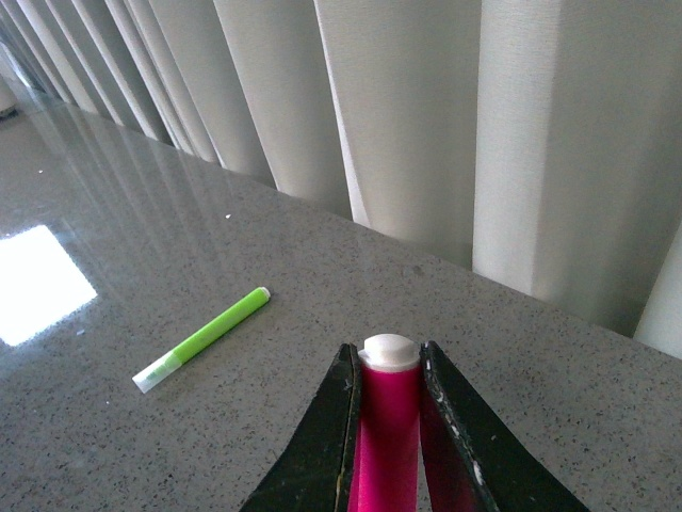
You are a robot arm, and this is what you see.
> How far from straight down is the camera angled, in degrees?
53
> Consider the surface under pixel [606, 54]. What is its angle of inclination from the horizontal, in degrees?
88
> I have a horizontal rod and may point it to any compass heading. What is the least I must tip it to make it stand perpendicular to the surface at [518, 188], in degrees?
8
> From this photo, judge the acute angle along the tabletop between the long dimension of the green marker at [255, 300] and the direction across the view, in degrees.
42
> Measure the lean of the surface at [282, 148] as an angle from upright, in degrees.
6
